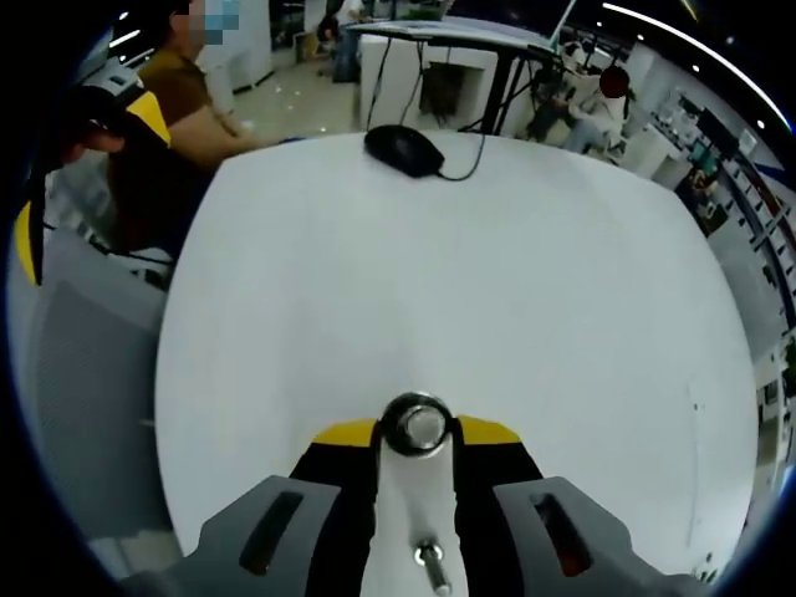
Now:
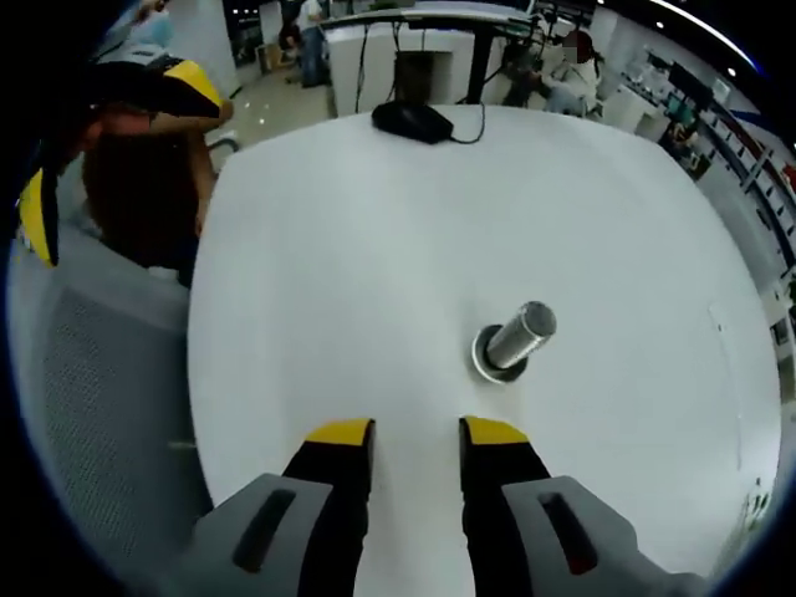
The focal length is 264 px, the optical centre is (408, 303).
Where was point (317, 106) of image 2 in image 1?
[344, 102]
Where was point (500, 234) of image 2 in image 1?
[456, 291]
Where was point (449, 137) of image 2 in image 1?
[436, 172]
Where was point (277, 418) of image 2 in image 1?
[220, 428]
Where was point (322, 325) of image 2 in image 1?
[266, 357]
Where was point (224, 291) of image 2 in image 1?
[194, 304]
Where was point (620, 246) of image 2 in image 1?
[594, 314]
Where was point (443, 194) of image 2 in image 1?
[409, 238]
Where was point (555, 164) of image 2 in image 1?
[546, 212]
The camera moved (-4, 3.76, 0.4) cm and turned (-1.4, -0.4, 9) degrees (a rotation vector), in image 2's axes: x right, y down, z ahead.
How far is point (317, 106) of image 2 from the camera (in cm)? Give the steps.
Match in image 1: (344, 102)
Lens distortion: too large to triangulate
Depth by eye ≈ 201.0 cm
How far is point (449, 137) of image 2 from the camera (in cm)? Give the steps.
Match in image 1: (436, 172)
Lens distortion: too large to triangulate
Depth by eye ≈ 27.3 cm
